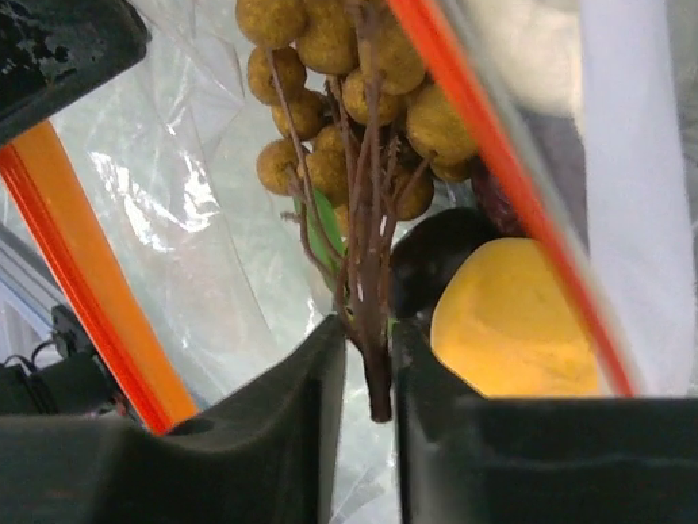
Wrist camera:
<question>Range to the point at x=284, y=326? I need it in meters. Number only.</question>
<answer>0.38</answer>
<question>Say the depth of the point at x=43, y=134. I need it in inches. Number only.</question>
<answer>4</answer>
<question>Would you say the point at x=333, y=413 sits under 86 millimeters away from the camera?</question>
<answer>No.</answer>
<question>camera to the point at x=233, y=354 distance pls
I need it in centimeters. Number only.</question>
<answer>43</answer>
